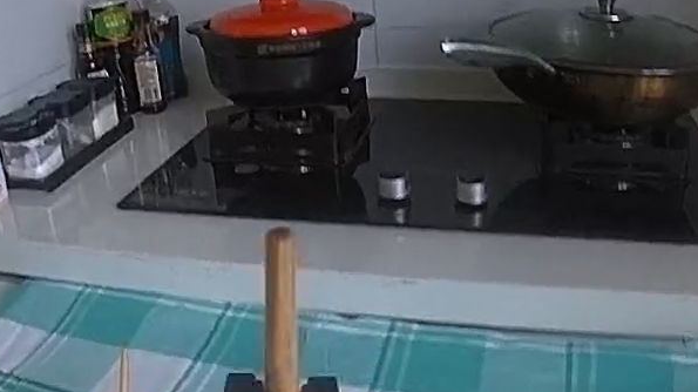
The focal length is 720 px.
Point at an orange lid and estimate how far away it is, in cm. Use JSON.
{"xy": [279, 13], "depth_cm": 90.5}
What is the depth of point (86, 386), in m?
0.657
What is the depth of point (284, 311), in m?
0.135
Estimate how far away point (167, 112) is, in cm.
120.1
